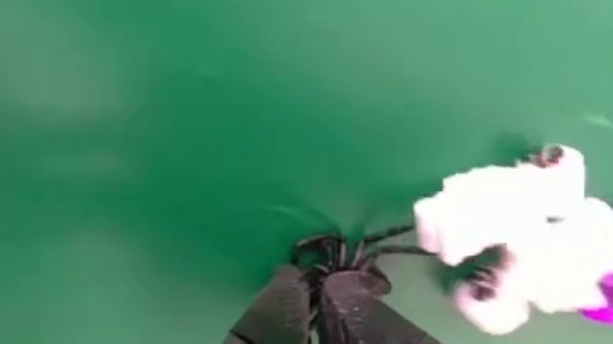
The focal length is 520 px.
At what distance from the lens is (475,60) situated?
10.0 centimetres

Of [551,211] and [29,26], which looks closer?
[29,26]

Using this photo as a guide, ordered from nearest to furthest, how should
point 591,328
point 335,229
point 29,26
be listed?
1. point 29,26
2. point 335,229
3. point 591,328

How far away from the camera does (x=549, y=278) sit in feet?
0.35

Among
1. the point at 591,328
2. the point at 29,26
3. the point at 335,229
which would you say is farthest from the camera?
the point at 591,328

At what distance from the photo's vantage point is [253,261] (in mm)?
102

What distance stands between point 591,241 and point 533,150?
0.070 ft

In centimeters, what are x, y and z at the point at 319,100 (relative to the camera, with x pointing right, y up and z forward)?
(0.2, 1.3, 9.6)

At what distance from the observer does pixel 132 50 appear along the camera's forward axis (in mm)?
87

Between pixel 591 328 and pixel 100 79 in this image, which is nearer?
pixel 100 79

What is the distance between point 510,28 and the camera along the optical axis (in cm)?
10.0

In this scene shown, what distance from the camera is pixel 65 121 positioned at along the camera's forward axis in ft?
0.29

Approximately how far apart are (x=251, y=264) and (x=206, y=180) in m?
0.02

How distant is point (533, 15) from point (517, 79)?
0.038 ft

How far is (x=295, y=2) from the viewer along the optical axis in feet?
0.30

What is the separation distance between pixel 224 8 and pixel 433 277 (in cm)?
6.8

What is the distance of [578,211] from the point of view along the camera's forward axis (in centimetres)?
10.7

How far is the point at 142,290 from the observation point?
99 mm

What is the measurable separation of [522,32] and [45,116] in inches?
3.40

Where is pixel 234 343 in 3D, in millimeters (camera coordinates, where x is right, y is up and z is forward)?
(-10, -24, 70)

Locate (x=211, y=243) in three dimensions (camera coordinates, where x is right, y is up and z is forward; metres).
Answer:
(-0.018, -0.014, 0.099)
